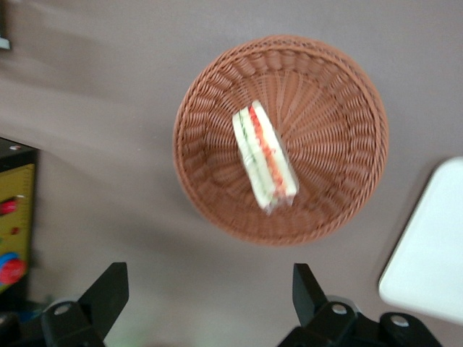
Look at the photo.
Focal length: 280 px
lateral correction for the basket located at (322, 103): right
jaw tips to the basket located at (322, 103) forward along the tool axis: 259 millimeters
